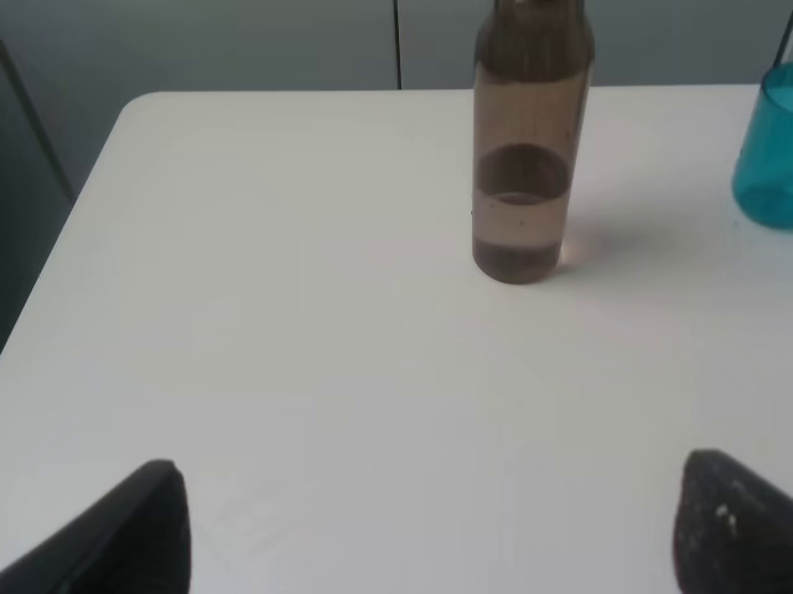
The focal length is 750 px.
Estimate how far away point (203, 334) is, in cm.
48.5
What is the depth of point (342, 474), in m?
0.413
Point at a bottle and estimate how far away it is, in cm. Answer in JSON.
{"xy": [535, 43], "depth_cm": 38.6}
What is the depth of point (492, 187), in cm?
46.0
